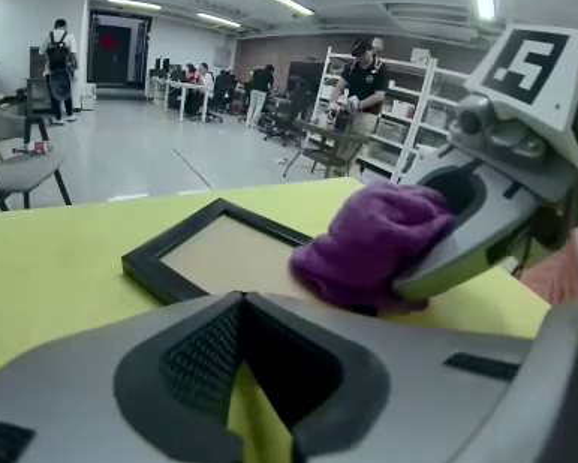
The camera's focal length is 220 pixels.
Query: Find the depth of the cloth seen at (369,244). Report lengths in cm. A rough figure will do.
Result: 13 centimetres.
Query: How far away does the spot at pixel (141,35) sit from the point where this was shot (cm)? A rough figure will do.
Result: 343 centimetres.
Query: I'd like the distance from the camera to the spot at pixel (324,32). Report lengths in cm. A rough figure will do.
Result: 382 centimetres.
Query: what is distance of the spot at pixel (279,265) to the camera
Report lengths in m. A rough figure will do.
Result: 0.17 metres.
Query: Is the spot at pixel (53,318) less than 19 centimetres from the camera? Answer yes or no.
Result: Yes.
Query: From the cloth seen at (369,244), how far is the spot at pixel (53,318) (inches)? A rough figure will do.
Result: 7 inches.
